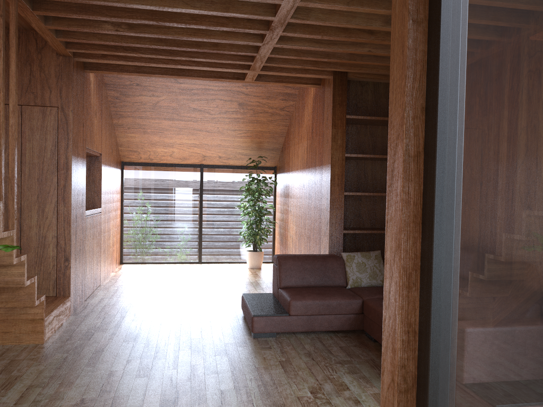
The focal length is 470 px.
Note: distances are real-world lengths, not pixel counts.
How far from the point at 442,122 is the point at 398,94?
0.15 metres

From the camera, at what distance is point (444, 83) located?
113cm

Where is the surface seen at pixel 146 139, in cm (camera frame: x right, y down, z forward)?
(-188, -95, 667)

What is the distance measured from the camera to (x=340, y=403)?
2.57 m

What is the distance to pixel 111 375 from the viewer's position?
2873 millimetres

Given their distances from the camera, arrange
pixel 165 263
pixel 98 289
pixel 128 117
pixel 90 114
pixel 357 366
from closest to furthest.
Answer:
pixel 357 366 → pixel 90 114 → pixel 98 289 → pixel 128 117 → pixel 165 263

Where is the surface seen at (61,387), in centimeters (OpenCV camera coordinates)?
(-125, 104, 269)

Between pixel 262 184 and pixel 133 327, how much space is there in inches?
149

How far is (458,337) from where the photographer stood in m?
1.08

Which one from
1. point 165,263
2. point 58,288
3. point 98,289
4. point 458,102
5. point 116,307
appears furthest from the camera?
point 165,263

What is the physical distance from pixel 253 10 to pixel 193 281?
375cm

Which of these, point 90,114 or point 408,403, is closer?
point 408,403

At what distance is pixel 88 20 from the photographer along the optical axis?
11.1 feet

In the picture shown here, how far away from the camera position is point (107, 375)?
287 centimetres

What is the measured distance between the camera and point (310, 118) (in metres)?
5.43

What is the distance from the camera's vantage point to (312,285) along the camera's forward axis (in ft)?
13.7

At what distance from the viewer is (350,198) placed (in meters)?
5.09

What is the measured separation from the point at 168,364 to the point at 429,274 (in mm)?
2382

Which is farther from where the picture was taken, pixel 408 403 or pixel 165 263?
pixel 165 263

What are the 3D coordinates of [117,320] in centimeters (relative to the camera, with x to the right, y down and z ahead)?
(-140, 99, 409)

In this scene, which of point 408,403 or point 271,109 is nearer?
point 408,403

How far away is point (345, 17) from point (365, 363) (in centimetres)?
235

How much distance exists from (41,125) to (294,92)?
3.10 meters
